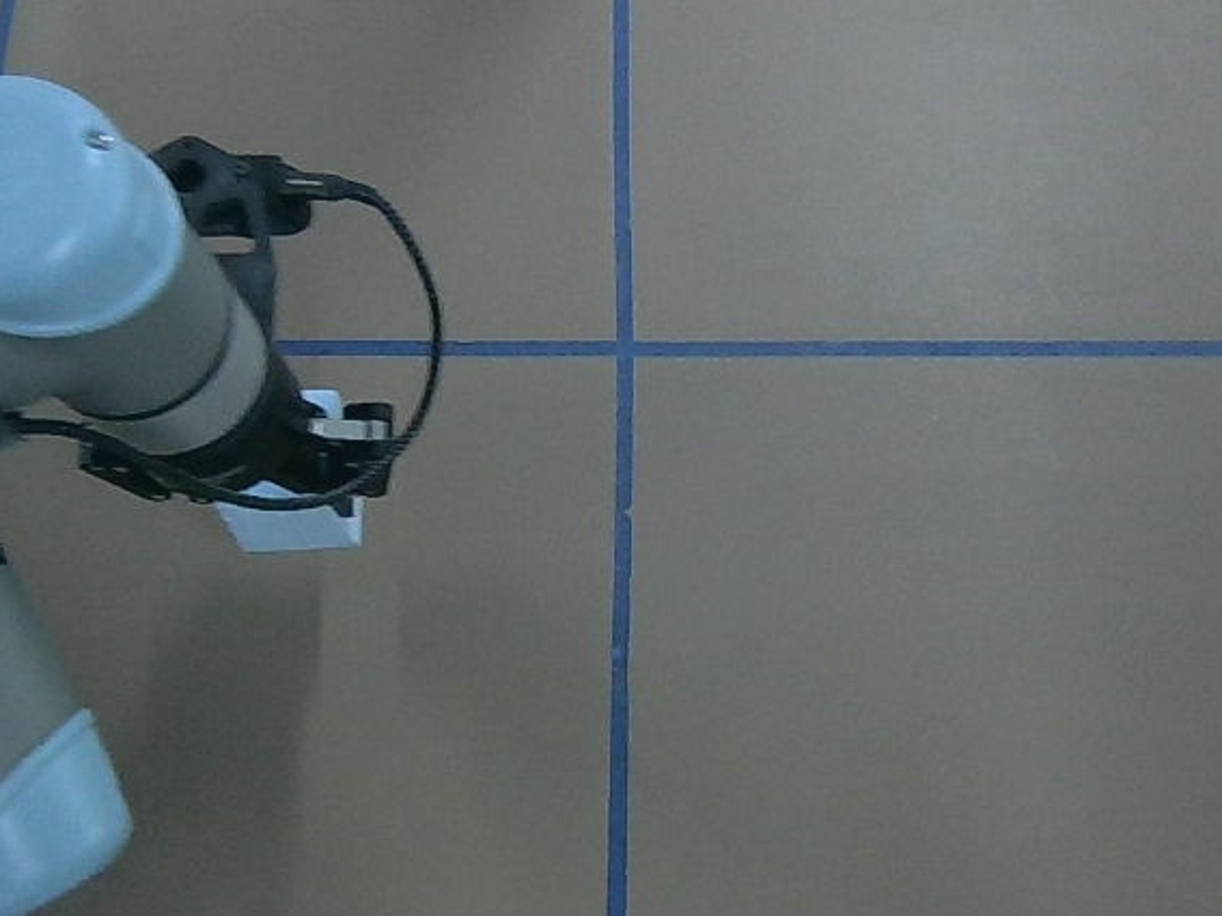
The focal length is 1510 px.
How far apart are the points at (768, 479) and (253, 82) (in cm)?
42.3
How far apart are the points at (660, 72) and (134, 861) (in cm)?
57.3
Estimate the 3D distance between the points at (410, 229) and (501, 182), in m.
0.065
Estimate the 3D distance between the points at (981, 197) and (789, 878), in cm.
43.7
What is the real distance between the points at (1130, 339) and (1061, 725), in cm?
24.3
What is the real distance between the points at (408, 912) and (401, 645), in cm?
14.5
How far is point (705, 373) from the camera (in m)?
0.894
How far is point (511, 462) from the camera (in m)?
0.868
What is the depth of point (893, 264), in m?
0.924
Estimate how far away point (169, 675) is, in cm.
82.5
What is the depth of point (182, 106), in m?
0.957
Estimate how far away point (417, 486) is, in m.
0.867
